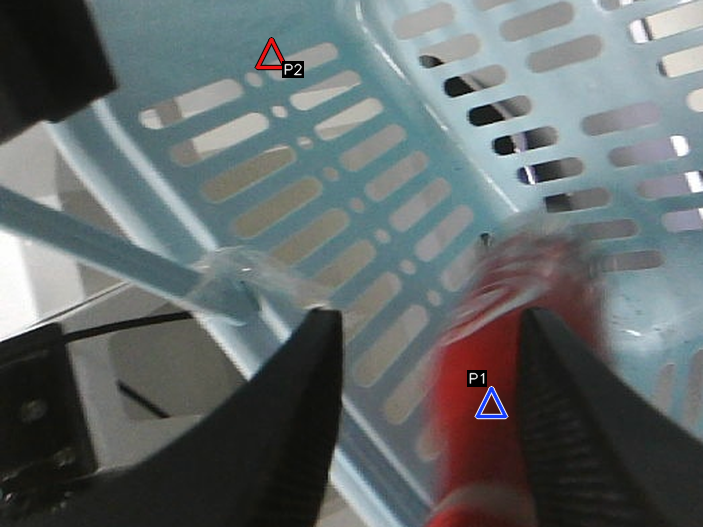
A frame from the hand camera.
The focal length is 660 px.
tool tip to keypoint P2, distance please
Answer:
23 cm
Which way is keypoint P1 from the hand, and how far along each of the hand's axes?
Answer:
Right 1 cm, then down 3 cm, then forward 3 cm
